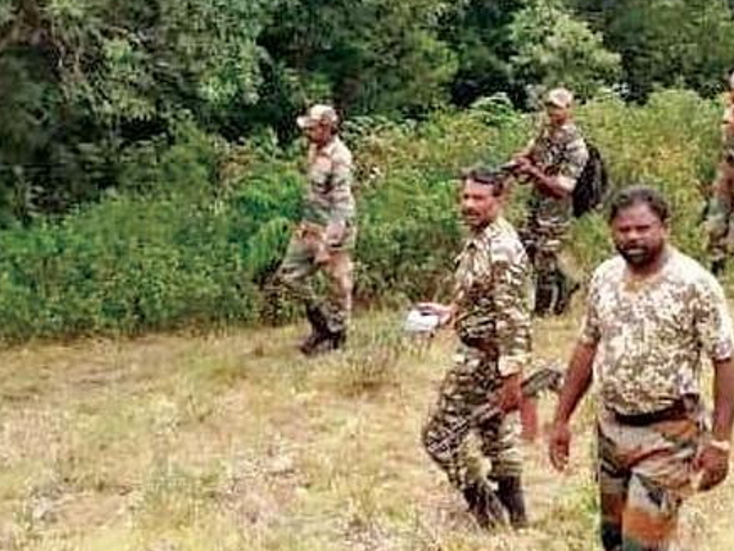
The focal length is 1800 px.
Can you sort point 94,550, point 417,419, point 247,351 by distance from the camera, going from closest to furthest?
point 94,550 → point 417,419 → point 247,351

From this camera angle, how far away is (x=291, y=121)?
22341mm

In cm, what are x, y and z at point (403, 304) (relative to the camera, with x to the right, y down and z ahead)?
(31, 24, 1502)

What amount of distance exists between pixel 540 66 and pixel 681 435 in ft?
64.1

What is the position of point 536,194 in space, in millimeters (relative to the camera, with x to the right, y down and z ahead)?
(1186, -571, 12704)

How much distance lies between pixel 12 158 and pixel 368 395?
837 centimetres

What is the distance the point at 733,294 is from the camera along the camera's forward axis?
14.6 m

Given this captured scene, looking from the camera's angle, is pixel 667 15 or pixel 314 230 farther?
pixel 667 15

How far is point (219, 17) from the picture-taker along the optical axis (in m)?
15.0

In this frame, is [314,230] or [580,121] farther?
[580,121]

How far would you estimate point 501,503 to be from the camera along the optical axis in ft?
26.7

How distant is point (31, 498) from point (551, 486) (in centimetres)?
264

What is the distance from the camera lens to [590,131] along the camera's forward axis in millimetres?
18686

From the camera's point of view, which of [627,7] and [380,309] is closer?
[380,309]

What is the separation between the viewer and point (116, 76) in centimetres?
1453

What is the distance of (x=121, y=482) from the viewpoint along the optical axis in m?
9.40

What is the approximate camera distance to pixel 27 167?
18772 mm

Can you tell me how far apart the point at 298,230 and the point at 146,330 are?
7.95 feet

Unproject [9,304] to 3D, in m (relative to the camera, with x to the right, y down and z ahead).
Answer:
(-2.76, 0.23, 13.83)

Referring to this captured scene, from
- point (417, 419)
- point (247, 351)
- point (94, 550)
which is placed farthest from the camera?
point (247, 351)

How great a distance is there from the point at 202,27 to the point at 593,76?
451 inches

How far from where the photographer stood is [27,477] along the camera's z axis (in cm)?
958

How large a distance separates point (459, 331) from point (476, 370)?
0.18 meters
